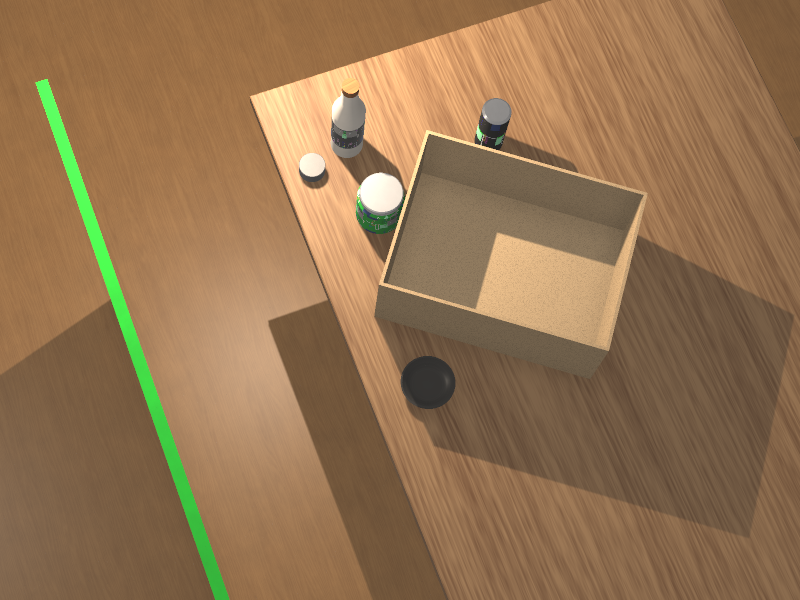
Prompt: Estimate how far from the lens the bowl at (x=428, y=382) is.
[1] 2.59m
[2] 1.19m
[3] 0.55m
[4] 0.25m
Response: [1] 2.59m

Prompt: farther from camera: the point at (x=369, y=420) than the cylinder at (x=312, y=167)?
[1] Yes
[2] No
Response: [1] Yes

Prompt: If I'm looking through this camera, how far away is the bottle at (x=348, y=121)?
[1] 2.58m
[2] 1.76m
Response: [1] 2.58m

Prompt: From this vantage point, how far off is the point at (x=535, y=210)?
[1] 0.30m
[2] 2.71m
[3] 1.30m
[4] 0.62m
Response: [2] 2.71m

Prompt: How far away from the viewer does the point at (x=309, y=168) sit?
[1] 4.77m
[2] 2.68m
[3] 0.85m
[4] 1.51m
Response: [2] 2.68m

Prompt: Give the depth of the jar at (x=379, y=203) relative to the camera.
[1] 1.19m
[2] 2.59m
Response: [2] 2.59m

Prompt: What distance is there between the cylinder at (x=312, y=167) and the jar at (x=379, y=203)?
[1] 0.11m
[2] 0.17m
Response: [2] 0.17m

